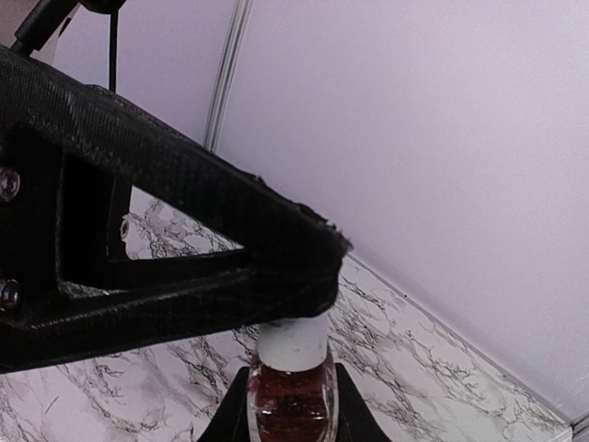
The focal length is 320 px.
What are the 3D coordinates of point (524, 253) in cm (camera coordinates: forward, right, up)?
(45.5, 42.5, -6.3)

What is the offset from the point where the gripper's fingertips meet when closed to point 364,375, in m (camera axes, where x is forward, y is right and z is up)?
(0.325, 0.115, -0.179)

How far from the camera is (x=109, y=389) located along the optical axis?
294 mm

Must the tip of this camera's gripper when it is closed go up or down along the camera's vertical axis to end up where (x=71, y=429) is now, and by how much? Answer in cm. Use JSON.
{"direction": "down", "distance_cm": 17.8}

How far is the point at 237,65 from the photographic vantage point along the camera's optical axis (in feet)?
2.558

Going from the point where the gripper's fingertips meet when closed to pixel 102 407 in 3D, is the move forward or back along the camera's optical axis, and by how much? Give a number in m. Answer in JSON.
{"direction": "forward", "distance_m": 0.179}

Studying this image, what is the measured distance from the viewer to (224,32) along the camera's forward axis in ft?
2.388

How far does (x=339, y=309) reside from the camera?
520mm

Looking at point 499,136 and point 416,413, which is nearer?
point 416,413

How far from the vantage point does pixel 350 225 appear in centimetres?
68.3

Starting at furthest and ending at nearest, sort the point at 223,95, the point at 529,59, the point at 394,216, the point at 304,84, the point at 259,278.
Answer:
the point at 223,95 > the point at 304,84 > the point at 394,216 > the point at 529,59 > the point at 259,278

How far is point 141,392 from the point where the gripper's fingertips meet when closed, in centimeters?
31.3

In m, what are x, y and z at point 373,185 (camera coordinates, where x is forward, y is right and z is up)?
(0.626, 0.176, 0.066)

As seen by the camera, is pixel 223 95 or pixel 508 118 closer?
pixel 508 118

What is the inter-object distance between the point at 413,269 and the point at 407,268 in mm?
14

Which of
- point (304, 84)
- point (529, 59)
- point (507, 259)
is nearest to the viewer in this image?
point (529, 59)

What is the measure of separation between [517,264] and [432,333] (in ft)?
0.676

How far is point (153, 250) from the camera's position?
505 millimetres

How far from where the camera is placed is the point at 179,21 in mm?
615

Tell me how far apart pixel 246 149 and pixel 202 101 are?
0.604 feet

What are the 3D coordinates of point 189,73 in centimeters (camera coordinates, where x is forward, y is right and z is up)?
(72.3, -24.6, 36.7)

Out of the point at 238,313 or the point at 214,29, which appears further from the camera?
the point at 214,29

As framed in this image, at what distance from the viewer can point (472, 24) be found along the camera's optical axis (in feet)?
1.364

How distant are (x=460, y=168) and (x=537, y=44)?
26.8 centimetres

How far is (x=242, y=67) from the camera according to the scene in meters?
0.771

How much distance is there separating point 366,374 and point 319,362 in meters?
0.418

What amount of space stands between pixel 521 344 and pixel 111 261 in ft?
2.280
